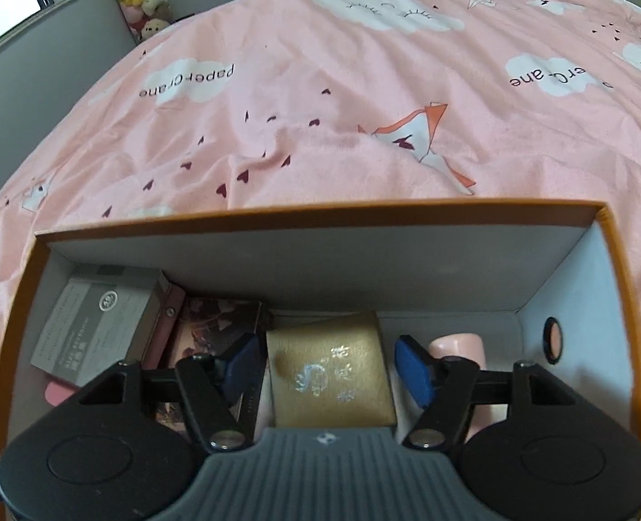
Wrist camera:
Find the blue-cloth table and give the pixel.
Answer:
This photo doesn't show any blue-cloth table.
From this vantage point, how far off is the gold box in mm? Reply in plain English.
Answer:
Measured from the camera, the gold box is 158 mm away.
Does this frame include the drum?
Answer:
no
